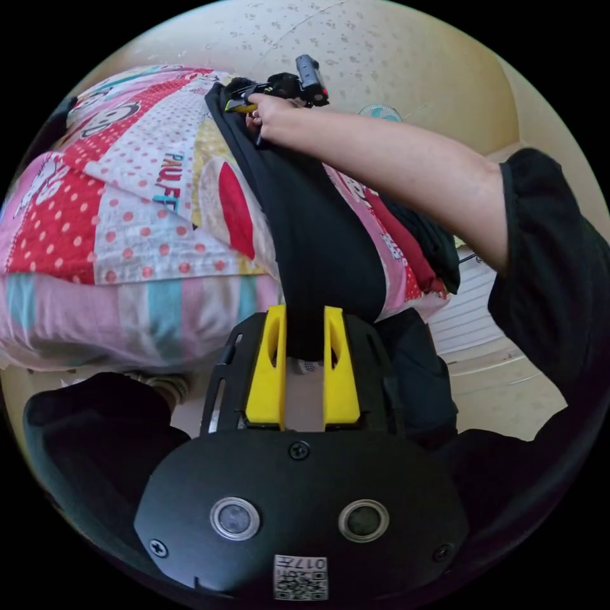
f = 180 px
Point to any black pants, then give the depth in m.
=> (311, 236), 0.172 m
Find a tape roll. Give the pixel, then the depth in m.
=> I can't see the tape roll here.
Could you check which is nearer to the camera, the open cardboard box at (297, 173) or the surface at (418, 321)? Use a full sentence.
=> This image doesn't seem to have an open cardboard box in it.
does the surface at (218, 306) exceed 0.07 m in distance from the camera
Return a boolean.
=> True
